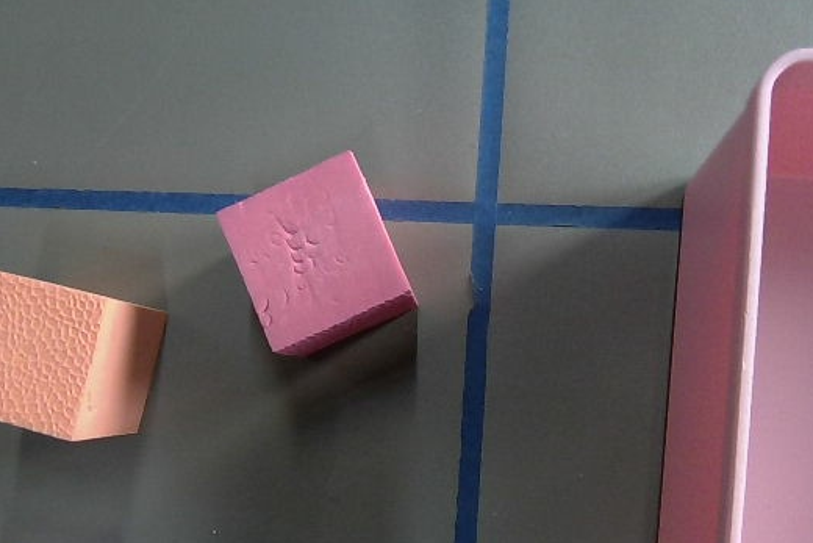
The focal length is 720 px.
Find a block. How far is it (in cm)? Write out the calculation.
Pixel: (315, 255)
Opposite edges: (247, 287), (383, 228)
Span in the image = sqrt((383 - 247)**2 + (287 - 228)**2) = 148 px
Actual span ~ 5.9 cm
Depth = focal length * actual span / span in the image = 720 * 5.9 / 148 = 28.7 cm
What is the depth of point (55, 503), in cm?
35.6
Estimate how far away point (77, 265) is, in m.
0.36
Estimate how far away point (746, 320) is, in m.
0.22
